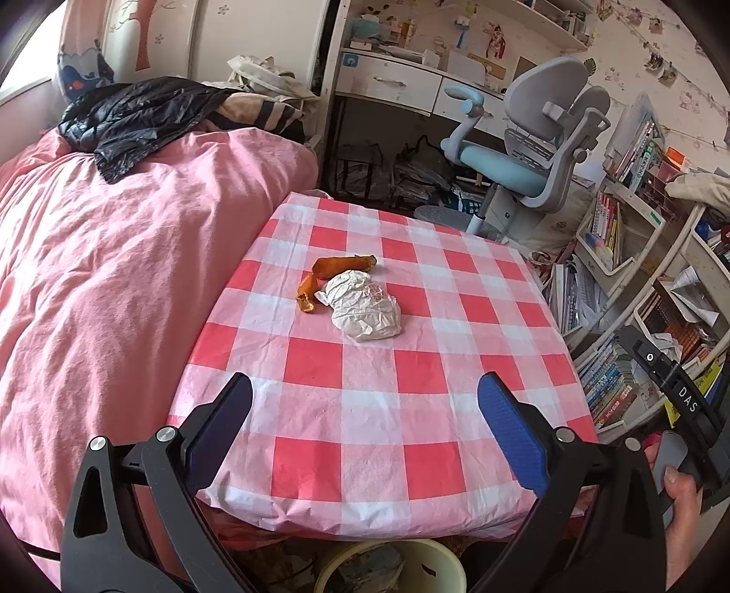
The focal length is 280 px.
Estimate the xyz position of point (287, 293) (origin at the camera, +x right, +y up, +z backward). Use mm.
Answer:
(-91, 3, -329)

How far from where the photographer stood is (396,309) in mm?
330

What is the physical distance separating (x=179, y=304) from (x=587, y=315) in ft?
3.699

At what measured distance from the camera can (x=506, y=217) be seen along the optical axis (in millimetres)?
1138

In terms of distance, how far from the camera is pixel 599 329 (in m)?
0.719

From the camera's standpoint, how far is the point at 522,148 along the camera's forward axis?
652mm

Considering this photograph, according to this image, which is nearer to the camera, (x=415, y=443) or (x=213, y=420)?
(x=213, y=420)

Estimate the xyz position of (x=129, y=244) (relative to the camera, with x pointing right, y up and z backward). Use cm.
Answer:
(-28.2, 6.3, -24.8)

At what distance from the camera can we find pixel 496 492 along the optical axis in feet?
0.648

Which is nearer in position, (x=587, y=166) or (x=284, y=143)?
(x=284, y=143)

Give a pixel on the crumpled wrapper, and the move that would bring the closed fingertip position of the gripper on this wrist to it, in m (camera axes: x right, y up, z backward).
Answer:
(365,306), offset (0.003, 0.024, -0.179)

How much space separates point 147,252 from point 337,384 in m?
0.261

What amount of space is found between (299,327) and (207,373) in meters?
0.110

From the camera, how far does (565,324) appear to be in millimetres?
870

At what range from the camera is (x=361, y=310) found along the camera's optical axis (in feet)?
1.005

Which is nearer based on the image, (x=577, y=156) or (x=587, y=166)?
(x=577, y=156)

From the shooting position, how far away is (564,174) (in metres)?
0.594

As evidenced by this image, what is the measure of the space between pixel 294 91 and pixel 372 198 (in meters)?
0.785
